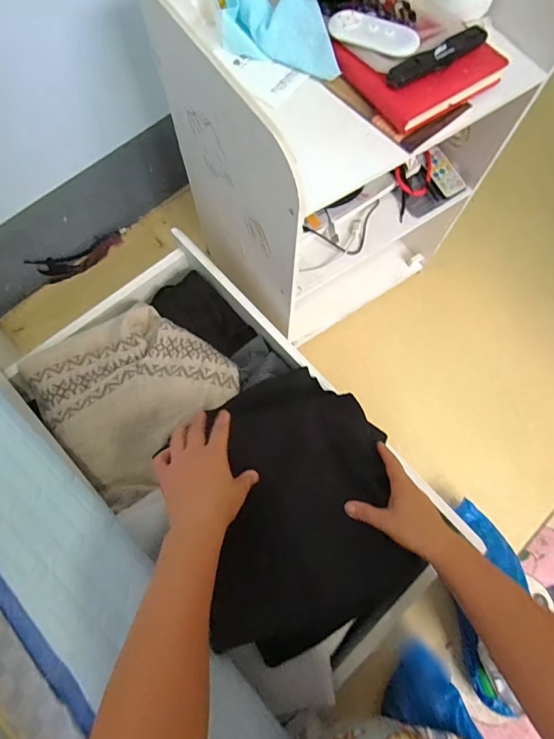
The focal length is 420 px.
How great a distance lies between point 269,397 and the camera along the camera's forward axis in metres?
0.608

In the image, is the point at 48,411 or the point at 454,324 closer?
the point at 48,411

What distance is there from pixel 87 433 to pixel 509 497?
2.332 feet

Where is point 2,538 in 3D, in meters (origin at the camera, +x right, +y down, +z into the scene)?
(-0.259, 0.159, 0.394)

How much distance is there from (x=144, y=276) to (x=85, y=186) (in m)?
0.244

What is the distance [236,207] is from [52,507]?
41.9 centimetres

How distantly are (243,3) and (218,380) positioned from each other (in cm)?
44.8

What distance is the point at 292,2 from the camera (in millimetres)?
434

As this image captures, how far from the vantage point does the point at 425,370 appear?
826mm

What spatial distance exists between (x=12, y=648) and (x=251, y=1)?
67.7 cm

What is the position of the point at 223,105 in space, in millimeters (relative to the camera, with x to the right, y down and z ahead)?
(-54, -264, 420)

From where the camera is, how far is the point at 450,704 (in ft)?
1.947

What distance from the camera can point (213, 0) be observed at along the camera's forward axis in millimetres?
451

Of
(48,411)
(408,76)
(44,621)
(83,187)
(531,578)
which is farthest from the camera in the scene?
(83,187)

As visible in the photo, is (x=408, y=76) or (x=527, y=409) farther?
(x=527, y=409)

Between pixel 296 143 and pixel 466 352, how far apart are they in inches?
22.28

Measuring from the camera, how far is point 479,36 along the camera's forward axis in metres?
0.430

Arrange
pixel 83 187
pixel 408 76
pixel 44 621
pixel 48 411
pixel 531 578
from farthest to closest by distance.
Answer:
pixel 83 187 → pixel 531 578 → pixel 48 411 → pixel 408 76 → pixel 44 621

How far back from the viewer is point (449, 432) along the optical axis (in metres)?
0.787

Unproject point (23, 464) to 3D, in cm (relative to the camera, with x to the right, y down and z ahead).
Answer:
(-26.3, 9.9, 43.4)

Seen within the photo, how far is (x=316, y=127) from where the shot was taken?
17.90 inches

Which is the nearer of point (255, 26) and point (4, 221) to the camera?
point (255, 26)

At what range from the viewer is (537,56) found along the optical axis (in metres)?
0.459
